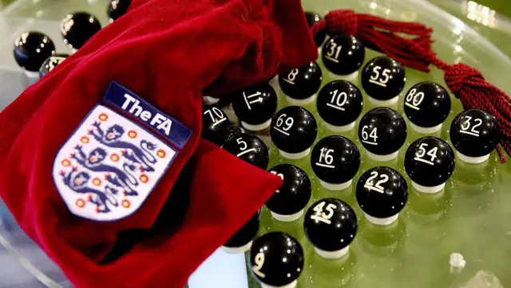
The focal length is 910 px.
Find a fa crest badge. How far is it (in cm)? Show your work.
Position in the image: (112, 162)
Edges: (70, 210), (156, 110)
Size in pixels = √((156 - 70)² + (210 - 110)²) = 132 px
True size ≈ 8.9 cm
Depth = focal length × true size / size in pixels = 910 × 8.9 / 132 = 61.4 cm
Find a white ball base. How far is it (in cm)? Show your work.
Position in the image: (332, 253)
Edges: (318, 254), (349, 250)
Size in pixels = √((349 - 318)² + (254 - 250)²) = 31 px
True size ≈ 2.3 cm
Depth = focal length × true size / size in pixels = 910 × 2.3 / 31 = 67.5 cm
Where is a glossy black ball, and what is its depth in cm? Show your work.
Position in the image: (330, 225)
Edges: (304, 218), (356, 231)
Size in pixels = √((356 - 304)² + (231 - 218)²) = 54 px
True size ≈ 3.9 cm
Depth = focal length × true size / size in pixels = 910 × 3.9 / 54 = 65.7 cm
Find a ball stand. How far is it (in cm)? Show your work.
Position in the image: (425, 129)
Edges: (412, 128), (441, 129)
Size in pixels = √((441 - 412)² + (129 - 128)²) = 29 px
True size ≈ 2.4 cm
Depth = focal length × true size / size in pixels = 910 × 2.4 / 29 = 75.3 cm
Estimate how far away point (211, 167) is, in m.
0.642
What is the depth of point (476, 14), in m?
0.894
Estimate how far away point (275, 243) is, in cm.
64.0
